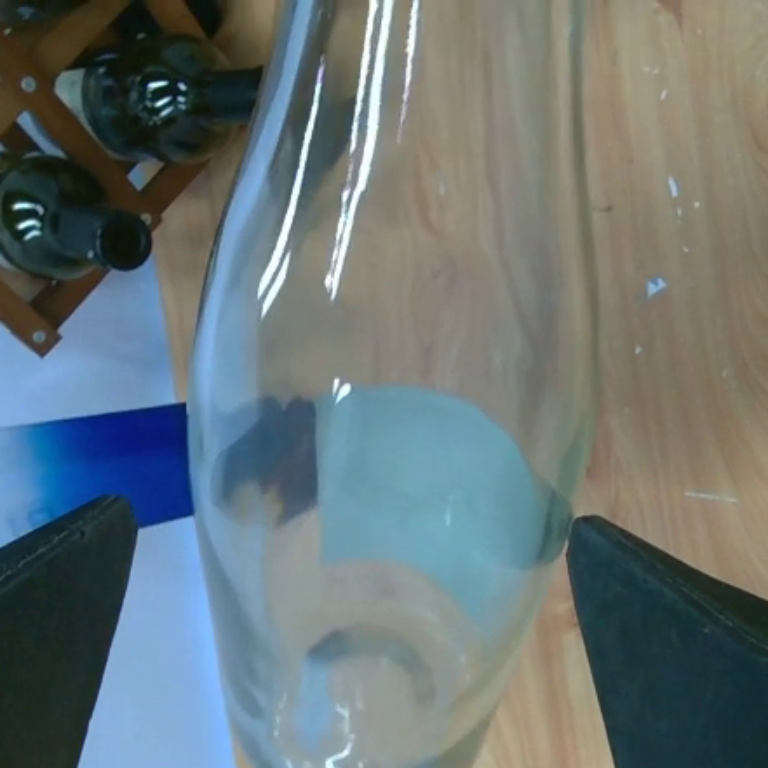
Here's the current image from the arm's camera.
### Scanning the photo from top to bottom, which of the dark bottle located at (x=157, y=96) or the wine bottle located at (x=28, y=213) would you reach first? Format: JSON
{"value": "the dark bottle"}

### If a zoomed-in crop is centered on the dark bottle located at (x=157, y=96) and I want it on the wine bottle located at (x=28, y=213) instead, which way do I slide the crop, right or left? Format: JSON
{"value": "left"}

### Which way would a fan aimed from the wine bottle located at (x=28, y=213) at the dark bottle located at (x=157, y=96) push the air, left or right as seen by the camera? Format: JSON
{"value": "right"}

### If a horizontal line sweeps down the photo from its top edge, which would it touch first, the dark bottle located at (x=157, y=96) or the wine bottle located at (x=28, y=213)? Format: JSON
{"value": "the dark bottle"}

